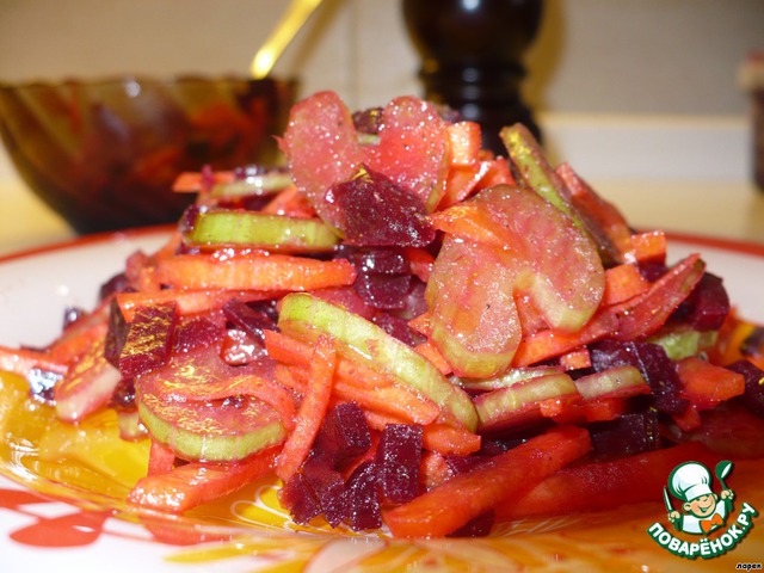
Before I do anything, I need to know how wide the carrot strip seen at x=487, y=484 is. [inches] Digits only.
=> 0.3
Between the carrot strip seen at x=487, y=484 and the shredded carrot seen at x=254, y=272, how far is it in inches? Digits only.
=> 2.7
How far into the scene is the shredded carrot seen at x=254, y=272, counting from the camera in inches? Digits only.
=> 9.8
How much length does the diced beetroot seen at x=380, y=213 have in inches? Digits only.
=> 0.9
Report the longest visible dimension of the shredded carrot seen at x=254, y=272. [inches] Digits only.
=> 1.6
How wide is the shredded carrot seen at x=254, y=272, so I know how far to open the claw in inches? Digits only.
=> 0.3
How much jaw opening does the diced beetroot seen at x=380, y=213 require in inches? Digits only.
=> 0.5
